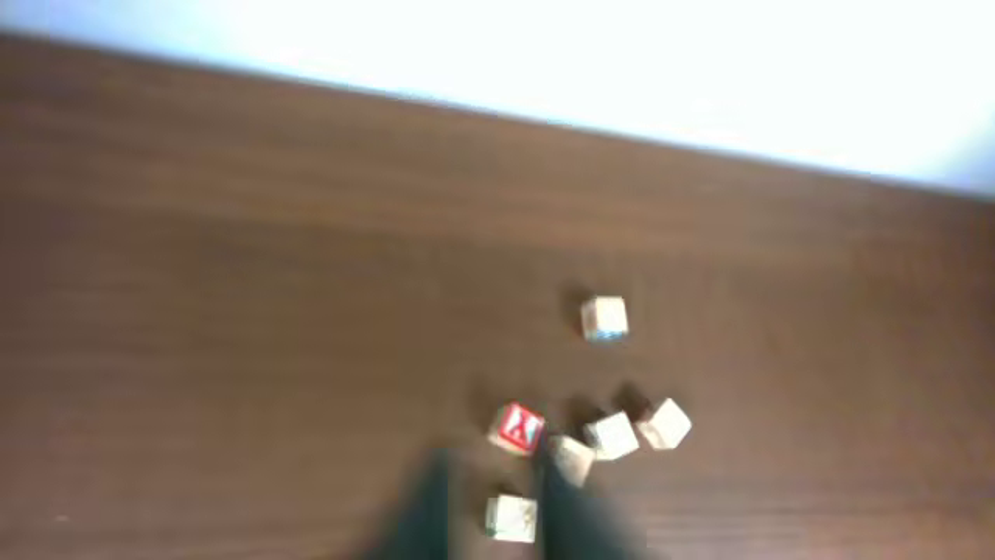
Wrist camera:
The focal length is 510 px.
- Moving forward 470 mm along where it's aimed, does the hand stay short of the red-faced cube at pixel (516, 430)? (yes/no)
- No
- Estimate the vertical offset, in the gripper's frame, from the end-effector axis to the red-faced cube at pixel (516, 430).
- Down: 207 mm
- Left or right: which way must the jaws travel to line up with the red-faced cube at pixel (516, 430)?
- Right
